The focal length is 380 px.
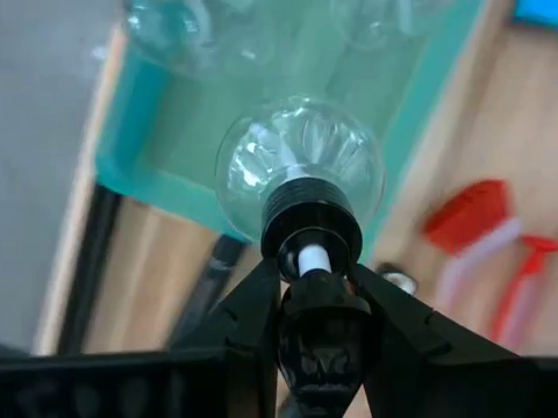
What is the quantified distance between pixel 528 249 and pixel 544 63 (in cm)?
15.0

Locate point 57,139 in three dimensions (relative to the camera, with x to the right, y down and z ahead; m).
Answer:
(-0.663, -0.207, 1.129)

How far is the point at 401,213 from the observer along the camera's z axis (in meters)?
0.315

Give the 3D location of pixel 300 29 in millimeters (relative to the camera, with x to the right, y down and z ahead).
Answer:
(17, -141, 294)

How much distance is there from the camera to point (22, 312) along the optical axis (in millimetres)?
1246

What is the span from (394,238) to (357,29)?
172mm

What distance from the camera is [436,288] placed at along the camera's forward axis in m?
0.325

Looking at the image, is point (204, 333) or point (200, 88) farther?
point (200, 88)

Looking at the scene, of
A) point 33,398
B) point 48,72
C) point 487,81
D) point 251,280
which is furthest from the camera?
point 48,72

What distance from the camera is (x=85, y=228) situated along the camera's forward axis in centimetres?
32.7

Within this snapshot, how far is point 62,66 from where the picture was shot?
108.8 cm

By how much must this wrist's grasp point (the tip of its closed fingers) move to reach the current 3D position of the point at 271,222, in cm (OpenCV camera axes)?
(-1.4, -1.5, 1.7)

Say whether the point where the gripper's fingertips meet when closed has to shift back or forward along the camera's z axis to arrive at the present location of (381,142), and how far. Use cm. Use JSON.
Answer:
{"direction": "forward", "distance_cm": 19.5}

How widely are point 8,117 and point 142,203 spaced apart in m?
1.085

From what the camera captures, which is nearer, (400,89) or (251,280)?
(251,280)

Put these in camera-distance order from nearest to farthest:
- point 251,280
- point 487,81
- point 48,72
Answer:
point 251,280 → point 487,81 → point 48,72

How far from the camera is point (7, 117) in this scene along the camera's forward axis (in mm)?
1122

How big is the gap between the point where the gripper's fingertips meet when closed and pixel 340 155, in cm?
6.9

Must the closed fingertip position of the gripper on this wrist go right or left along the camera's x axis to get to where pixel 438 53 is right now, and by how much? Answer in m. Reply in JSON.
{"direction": "right", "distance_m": 0.098}

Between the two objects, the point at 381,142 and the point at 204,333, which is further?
the point at 381,142

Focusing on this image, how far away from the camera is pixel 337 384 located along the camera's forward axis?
0.080m

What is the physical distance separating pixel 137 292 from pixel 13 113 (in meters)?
1.083

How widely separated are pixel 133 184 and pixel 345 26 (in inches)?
8.04

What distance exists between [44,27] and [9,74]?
0.576ft

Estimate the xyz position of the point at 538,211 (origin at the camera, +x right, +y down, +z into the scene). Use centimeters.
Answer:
(21.7, 0.2, 30.8)

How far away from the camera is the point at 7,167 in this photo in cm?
115.3

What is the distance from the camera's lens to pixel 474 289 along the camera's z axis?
1.060 ft
